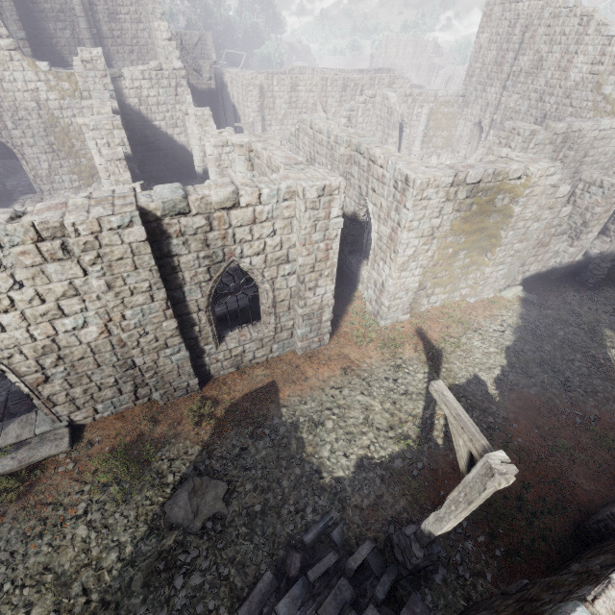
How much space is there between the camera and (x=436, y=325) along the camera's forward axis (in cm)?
1302

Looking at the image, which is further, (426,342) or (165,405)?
(426,342)

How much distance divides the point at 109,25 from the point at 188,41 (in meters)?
15.0

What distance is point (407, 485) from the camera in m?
7.98

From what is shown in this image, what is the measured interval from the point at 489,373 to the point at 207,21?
349 ft

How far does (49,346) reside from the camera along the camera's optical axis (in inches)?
297

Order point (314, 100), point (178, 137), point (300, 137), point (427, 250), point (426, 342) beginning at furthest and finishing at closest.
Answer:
point (314, 100) → point (178, 137) → point (300, 137) → point (426, 342) → point (427, 250)

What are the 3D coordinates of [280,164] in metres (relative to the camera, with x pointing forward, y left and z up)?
(9.14, 0.81, 4.24)

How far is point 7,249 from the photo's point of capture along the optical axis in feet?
19.6

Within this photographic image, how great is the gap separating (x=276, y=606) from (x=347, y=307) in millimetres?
10152

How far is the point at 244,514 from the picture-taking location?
7625mm

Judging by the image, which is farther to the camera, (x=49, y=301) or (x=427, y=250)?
(x=427, y=250)

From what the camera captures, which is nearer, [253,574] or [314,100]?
[253,574]

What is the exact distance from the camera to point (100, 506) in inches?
306

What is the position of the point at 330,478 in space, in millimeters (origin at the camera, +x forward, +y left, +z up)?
(8312, -610, -4611)

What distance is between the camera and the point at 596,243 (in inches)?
667

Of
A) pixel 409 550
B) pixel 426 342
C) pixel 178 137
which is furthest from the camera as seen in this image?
pixel 178 137

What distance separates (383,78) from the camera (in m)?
29.0

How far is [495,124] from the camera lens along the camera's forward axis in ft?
87.2

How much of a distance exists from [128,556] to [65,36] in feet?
114

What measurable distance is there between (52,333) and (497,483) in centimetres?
935

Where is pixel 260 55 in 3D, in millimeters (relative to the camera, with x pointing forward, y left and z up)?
(79562, 12059, 65266)

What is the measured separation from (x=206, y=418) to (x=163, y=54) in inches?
1024
